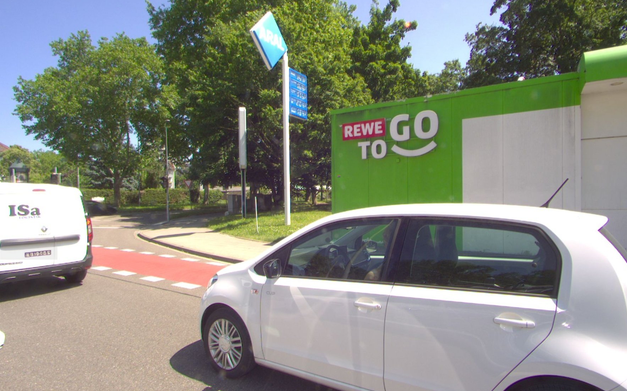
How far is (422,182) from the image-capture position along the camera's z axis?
8.91 metres

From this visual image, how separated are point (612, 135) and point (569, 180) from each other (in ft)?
3.78

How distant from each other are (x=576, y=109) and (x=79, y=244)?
993 centimetres

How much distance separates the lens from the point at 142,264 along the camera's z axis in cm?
821

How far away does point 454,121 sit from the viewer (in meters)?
8.46

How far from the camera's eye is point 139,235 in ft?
51.2

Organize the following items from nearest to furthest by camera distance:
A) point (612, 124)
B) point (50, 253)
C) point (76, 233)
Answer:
point (50, 253)
point (76, 233)
point (612, 124)

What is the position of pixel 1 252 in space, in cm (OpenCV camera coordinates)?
(-464, 81, 517)

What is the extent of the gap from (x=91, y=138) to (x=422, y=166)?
44.7 metres

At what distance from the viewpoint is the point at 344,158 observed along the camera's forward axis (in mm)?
10091

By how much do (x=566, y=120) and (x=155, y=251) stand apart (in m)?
10.8

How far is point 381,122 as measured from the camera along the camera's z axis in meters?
9.35

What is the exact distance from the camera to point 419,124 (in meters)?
8.81

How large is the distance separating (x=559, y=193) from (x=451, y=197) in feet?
7.09

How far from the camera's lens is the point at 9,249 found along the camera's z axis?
17.3 feet

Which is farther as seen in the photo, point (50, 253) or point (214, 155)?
point (214, 155)

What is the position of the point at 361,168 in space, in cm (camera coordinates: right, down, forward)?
(137, -75, 980)

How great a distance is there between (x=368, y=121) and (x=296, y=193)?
69.9ft

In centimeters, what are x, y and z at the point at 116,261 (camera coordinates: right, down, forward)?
(-493, 159, 874)

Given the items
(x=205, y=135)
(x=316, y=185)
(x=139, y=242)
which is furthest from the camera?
(x=316, y=185)

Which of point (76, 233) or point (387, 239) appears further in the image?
point (76, 233)

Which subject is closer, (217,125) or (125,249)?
(125,249)

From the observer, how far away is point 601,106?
717 centimetres
